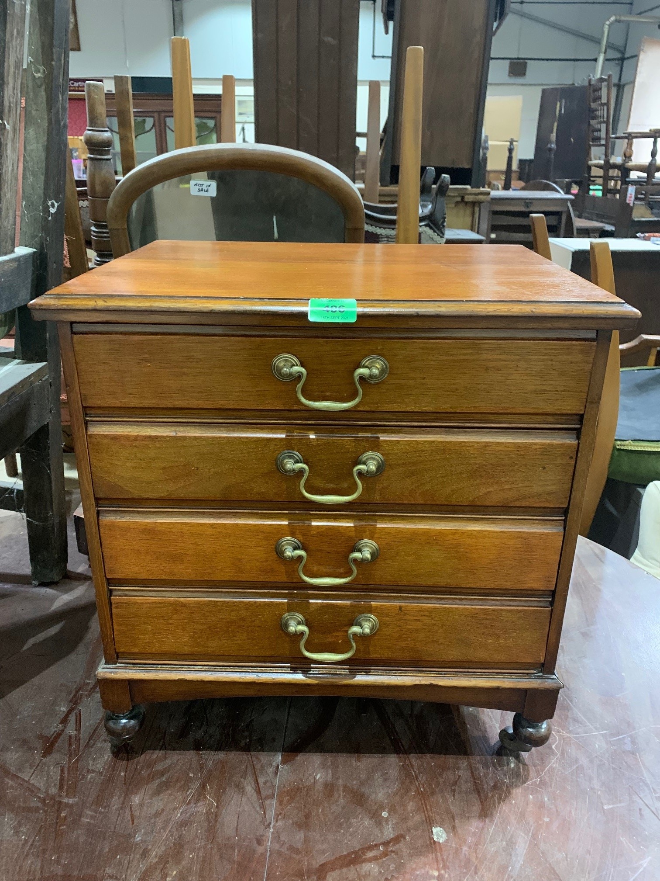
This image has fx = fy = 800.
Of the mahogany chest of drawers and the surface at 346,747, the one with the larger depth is the surface at 346,747.
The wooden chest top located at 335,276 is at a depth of 75.5 centimeters.
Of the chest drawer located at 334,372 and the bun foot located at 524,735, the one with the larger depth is the bun foot.
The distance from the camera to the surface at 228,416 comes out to 69.9 centimeters.
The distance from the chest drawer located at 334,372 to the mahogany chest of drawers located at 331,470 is 9.1 centimeters.
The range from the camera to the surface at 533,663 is 77.8 centimeters.
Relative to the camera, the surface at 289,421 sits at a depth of 69.9 centimeters.
